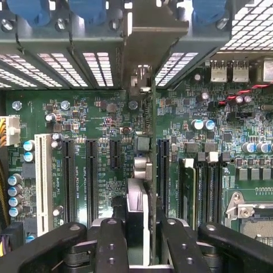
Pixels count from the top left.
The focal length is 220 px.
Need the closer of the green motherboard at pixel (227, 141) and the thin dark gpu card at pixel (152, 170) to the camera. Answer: the thin dark gpu card
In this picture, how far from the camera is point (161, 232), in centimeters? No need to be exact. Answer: ~11 centimeters
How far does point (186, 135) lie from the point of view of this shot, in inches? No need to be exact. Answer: ~8 inches
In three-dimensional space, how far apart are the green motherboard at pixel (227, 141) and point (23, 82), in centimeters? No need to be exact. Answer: ~17 centimeters
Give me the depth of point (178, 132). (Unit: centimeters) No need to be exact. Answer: ~20 centimeters
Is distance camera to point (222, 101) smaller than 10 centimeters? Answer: no
